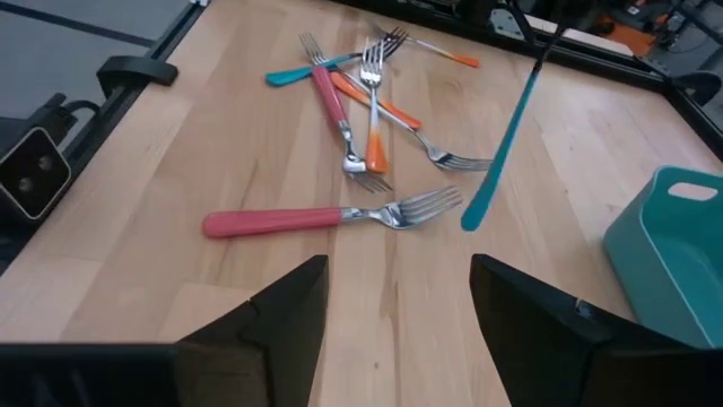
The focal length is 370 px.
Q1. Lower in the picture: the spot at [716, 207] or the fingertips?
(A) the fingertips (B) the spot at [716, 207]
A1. A

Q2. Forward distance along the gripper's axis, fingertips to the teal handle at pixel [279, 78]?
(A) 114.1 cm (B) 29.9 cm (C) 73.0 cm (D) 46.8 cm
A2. B

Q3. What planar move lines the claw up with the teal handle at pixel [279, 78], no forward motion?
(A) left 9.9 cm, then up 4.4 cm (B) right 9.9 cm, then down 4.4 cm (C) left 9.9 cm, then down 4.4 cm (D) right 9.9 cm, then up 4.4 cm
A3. A

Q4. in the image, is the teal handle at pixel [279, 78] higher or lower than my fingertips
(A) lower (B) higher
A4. B

